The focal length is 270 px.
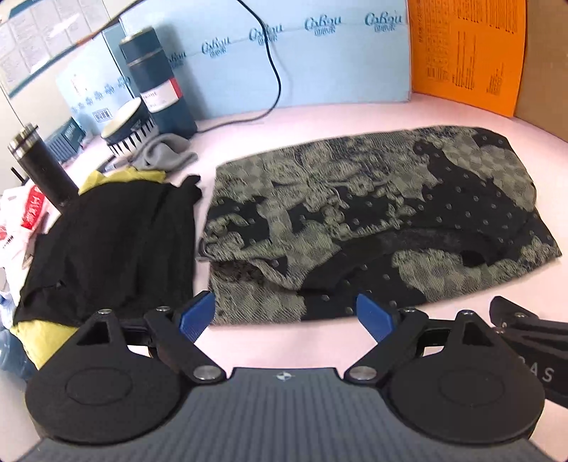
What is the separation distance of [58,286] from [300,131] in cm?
39.0

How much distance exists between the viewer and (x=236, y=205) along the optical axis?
260mm

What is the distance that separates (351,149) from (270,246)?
145 mm

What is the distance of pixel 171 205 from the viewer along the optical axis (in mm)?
300

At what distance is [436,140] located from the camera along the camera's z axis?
10.67 inches

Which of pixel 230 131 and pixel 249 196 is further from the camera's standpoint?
pixel 230 131

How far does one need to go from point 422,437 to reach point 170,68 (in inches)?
18.78

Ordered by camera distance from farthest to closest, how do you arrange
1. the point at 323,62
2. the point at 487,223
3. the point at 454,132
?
the point at 323,62 > the point at 454,132 > the point at 487,223

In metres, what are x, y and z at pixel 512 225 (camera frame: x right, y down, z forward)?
(0.211, -0.010, 0.184)

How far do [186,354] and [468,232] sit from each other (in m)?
0.23

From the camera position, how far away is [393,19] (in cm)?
25.2

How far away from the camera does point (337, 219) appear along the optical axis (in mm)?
240

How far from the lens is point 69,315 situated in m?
0.23

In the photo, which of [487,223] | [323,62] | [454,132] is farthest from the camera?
[323,62]

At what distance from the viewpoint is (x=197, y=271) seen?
24.7cm

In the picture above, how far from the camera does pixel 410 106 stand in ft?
1.15

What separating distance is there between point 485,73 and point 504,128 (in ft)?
0.30

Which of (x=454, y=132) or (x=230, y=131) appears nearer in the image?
(x=454, y=132)

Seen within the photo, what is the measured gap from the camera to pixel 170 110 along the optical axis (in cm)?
37.3

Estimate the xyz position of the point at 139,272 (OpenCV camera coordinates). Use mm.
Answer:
(-154, 38, 253)

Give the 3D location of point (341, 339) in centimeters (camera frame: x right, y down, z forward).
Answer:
(4.0, 7.3, 18.0)

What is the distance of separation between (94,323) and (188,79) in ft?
1.45

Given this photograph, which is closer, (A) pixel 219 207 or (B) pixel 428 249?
(B) pixel 428 249
